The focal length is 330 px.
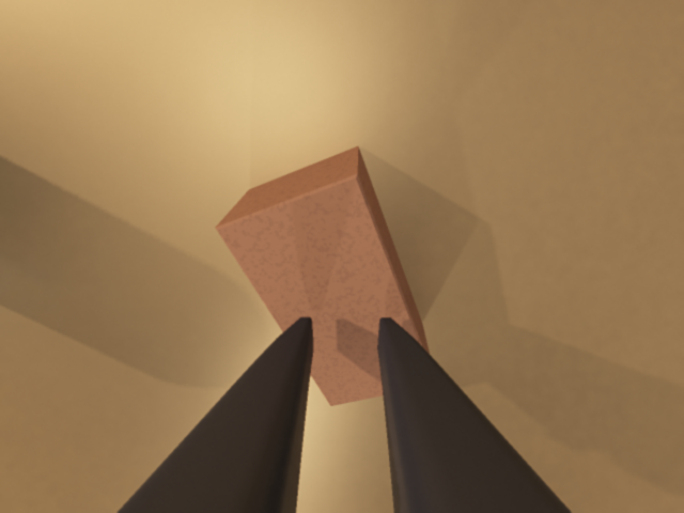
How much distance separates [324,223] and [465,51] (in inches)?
2.96

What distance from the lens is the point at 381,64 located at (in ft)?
0.368

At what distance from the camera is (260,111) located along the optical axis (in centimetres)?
12.2

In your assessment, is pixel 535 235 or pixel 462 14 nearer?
pixel 462 14

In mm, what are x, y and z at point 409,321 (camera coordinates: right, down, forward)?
(25, 24, 120)

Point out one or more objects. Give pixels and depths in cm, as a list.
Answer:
- box [326, 267]: 11.0 cm

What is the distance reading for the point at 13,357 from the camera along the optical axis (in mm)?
201

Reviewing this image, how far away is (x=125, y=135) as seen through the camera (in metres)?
0.129

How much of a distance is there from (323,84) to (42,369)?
0.243 m

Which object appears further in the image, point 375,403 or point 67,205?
point 375,403

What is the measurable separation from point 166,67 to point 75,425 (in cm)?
26.1

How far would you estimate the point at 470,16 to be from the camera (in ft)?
0.342

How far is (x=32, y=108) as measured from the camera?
0.125m

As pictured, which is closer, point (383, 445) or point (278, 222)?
point (278, 222)

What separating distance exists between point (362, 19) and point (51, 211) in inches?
6.12

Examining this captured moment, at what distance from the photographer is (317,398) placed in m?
0.206

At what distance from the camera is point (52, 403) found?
224 mm

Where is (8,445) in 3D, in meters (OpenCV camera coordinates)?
(-0.262, 0.148, 0.256)
